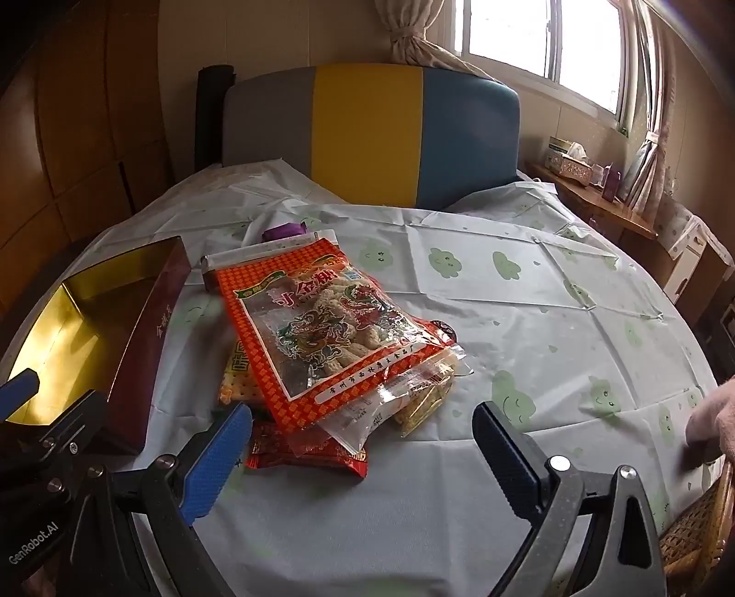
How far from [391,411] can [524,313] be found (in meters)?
0.222

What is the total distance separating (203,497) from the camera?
0.063m

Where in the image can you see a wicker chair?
(689,527)

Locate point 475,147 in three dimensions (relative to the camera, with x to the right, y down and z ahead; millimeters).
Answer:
(401, -607, 795)

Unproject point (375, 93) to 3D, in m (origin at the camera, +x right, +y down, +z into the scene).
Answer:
(0.050, -0.769, 0.729)

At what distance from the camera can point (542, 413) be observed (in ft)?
0.663

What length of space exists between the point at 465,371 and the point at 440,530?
139mm

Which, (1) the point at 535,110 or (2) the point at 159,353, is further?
(1) the point at 535,110

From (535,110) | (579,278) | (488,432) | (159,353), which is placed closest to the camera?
(488,432)

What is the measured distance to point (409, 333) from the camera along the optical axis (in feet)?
0.691

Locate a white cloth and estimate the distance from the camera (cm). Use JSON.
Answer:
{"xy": [505, 321], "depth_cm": 28.6}

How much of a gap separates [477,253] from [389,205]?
0.655 m

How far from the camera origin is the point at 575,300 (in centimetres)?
32.2

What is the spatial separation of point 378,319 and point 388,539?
16.0 cm

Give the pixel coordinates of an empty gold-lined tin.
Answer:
(92, 321)

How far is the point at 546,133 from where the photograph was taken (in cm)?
91.8

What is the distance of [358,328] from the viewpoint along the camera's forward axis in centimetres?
21.3

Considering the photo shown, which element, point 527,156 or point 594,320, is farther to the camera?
point 527,156

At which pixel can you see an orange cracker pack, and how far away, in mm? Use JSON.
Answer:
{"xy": [234, 372], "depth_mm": 202}

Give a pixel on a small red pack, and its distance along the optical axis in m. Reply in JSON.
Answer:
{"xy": [312, 454], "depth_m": 0.164}

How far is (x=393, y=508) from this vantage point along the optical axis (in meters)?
0.154

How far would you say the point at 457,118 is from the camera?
2.450ft

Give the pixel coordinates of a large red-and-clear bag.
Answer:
(321, 331)
